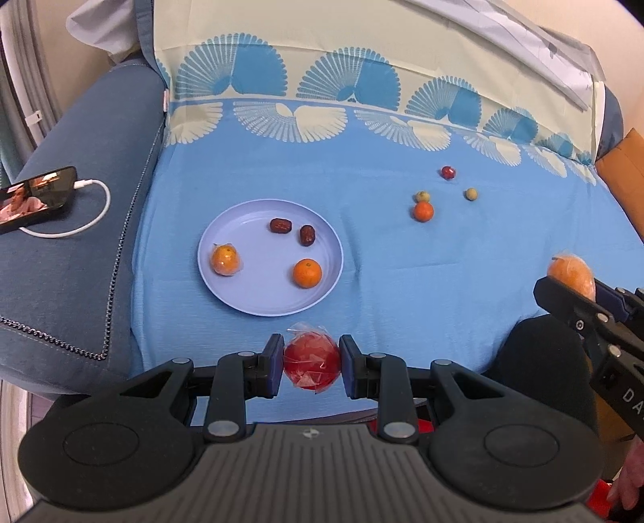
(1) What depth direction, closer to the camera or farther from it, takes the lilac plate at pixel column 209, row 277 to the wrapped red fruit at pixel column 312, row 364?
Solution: Closer.
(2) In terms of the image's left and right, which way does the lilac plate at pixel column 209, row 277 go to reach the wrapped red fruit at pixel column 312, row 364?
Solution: Right.
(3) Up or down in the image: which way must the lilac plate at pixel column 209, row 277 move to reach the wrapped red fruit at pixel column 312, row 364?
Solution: Down.
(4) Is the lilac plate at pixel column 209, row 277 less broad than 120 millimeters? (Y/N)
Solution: N.
